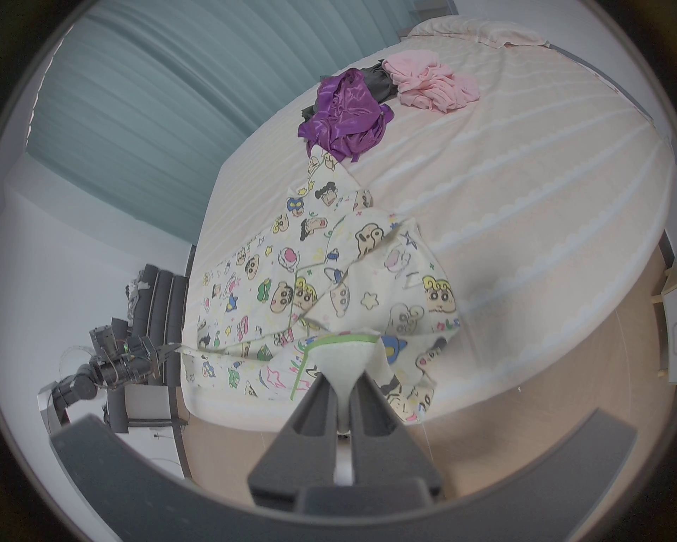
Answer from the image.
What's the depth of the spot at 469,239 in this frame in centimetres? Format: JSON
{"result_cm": 18.8}
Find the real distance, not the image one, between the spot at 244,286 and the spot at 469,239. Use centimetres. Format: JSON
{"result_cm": 41.4}
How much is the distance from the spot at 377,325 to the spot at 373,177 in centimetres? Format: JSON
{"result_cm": 24.7}
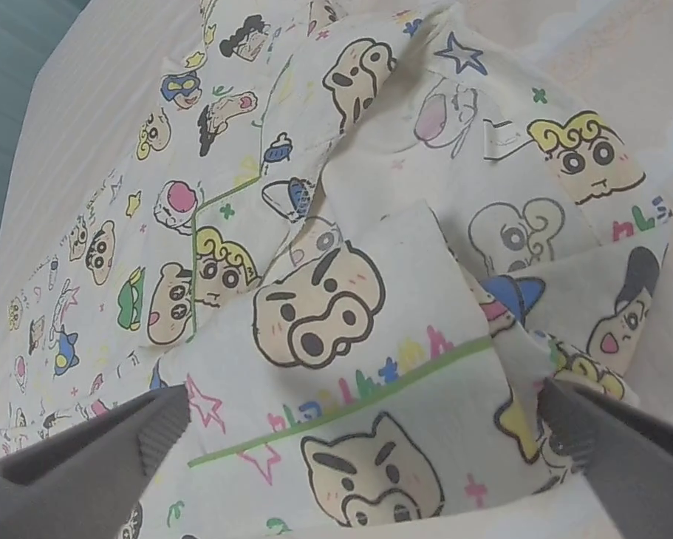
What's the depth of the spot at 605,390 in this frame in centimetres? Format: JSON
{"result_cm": 9.0}
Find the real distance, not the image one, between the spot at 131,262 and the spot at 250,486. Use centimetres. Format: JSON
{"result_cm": 21.0}
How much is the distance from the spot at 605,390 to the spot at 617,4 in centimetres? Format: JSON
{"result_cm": 17.3}
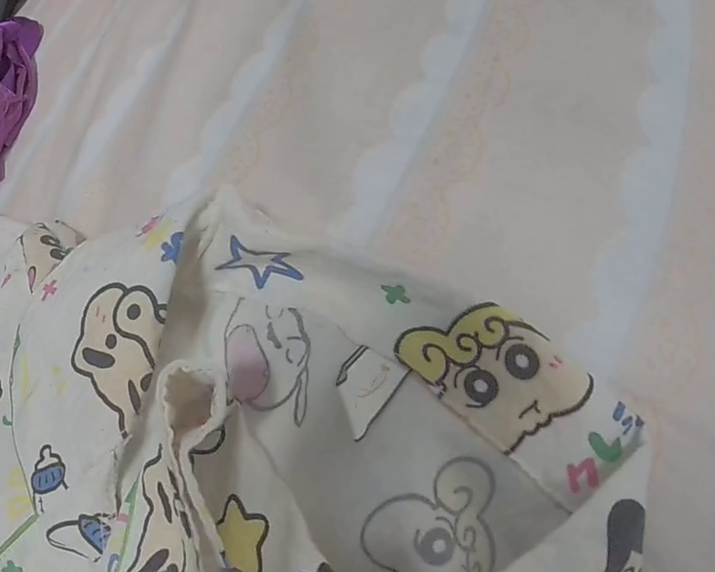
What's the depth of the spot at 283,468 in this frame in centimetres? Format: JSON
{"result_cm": 11.7}
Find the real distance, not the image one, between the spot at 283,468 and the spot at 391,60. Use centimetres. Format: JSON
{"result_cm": 14.9}
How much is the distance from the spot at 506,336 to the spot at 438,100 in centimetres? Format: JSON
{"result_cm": 8.6}
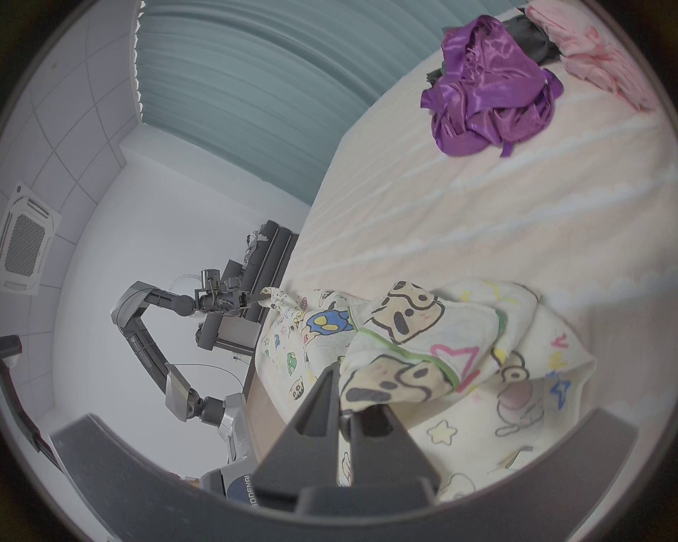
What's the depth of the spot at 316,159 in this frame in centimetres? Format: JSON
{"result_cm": 173.8}
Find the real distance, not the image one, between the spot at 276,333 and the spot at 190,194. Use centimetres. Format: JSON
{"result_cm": 242.2}
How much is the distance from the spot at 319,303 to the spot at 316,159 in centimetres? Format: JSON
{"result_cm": 187.1}
